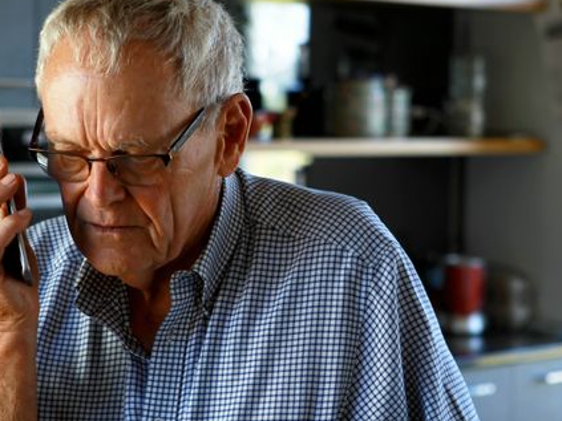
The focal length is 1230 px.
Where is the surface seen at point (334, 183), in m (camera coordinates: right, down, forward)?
(0.16, -0.08, 3.80)

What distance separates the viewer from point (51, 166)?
1.28 m

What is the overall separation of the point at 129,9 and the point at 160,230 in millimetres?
228

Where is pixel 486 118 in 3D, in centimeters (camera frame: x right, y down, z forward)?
(68, -30, 404)

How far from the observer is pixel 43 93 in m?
1.28

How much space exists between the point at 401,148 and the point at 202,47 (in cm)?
226

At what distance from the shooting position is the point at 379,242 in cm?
139

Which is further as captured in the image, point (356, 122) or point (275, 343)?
point (356, 122)

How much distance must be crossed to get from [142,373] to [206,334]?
0.09 m

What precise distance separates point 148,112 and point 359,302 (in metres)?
0.32

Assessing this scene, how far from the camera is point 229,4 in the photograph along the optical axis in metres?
3.49

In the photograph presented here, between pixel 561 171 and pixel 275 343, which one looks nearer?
pixel 275 343

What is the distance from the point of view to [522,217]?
3.93m

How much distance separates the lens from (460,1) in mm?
3558

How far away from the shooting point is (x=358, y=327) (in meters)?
1.35

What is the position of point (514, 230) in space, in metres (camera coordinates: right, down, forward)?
(0.76, 0.06, 3.96)

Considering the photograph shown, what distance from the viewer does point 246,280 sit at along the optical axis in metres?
1.39

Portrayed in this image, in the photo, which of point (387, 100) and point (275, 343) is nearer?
point (275, 343)

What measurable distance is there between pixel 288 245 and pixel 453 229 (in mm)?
2817

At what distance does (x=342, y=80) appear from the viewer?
365 cm

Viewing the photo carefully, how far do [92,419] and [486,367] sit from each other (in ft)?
6.87
